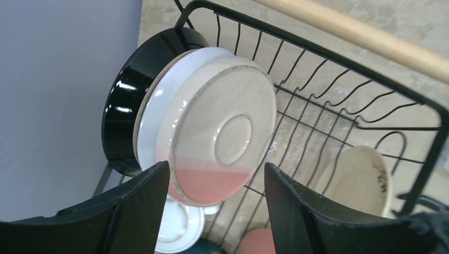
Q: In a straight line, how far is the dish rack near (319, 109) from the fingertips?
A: 11.5in.
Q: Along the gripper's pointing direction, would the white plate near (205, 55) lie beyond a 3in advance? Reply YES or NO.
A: YES.
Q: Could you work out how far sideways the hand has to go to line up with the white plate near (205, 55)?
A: Left: 0.7in.
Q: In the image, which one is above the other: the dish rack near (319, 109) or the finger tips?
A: The dish rack near (319, 109).
